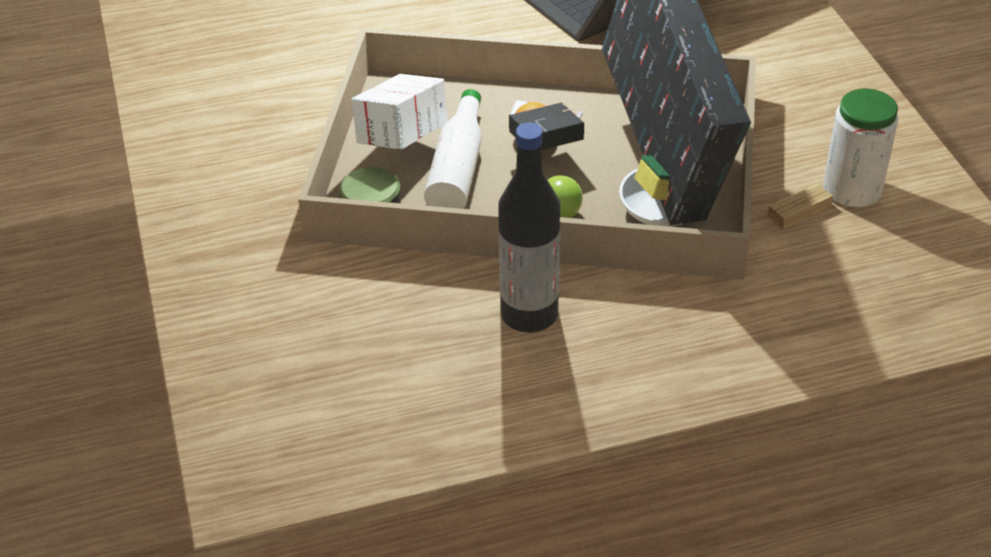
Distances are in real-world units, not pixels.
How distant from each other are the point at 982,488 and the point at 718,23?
3.196 ft

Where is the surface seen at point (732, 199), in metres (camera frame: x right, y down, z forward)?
(0.333, -0.111, 2.056)

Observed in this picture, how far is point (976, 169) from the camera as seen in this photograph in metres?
3.245

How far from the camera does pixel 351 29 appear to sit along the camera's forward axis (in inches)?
93.36

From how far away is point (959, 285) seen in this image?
193.0cm

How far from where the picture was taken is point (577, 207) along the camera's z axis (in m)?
2.001

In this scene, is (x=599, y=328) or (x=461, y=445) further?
(x=599, y=328)

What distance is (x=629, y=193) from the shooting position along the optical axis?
2045mm

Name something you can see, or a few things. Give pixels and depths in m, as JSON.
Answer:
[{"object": "box", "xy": [399, 111], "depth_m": 2.013}, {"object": "bottle", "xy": [456, 156], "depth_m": 2.040}]

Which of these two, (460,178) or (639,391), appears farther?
(460,178)

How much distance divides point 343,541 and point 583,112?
89.1 cm

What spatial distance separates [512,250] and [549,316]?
12.8cm

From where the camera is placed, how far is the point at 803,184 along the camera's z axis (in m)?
2.080

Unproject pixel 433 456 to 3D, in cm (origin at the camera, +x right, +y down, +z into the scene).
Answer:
(-7.4, 21.2, 174.0)

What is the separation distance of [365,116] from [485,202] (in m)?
0.205

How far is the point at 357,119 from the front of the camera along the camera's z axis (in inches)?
80.73

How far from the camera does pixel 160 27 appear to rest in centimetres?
238.5
